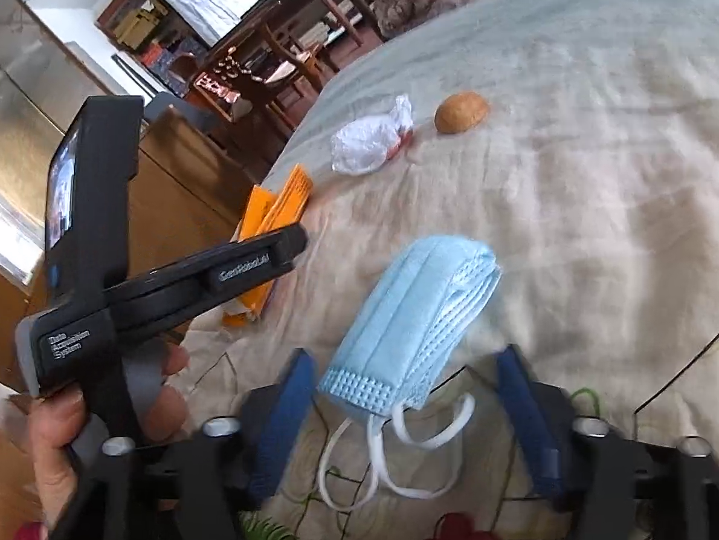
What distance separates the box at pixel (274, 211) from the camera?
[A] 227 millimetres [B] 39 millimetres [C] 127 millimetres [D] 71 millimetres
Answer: [A]
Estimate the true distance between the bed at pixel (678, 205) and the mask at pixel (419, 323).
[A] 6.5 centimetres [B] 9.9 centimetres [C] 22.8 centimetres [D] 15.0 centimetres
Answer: [B]
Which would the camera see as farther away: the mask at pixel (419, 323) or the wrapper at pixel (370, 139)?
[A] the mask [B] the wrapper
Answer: [B]
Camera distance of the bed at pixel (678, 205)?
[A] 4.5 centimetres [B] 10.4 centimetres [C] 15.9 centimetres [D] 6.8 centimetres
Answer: [B]
